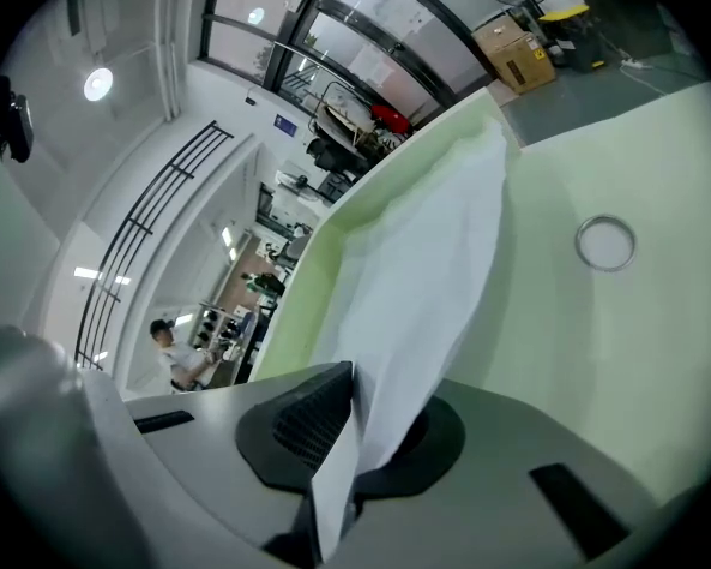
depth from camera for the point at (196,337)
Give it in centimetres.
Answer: 272.3 centimetres.
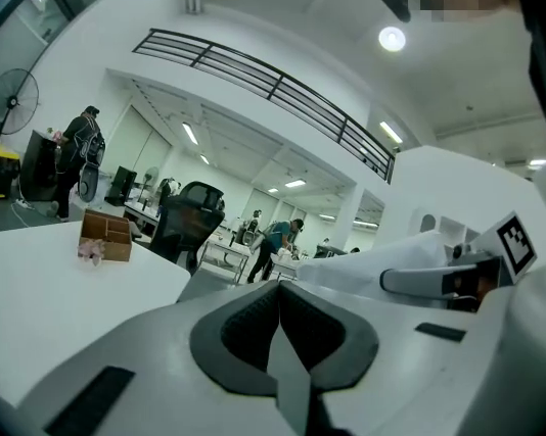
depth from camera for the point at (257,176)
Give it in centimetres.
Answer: 530.5 centimetres.
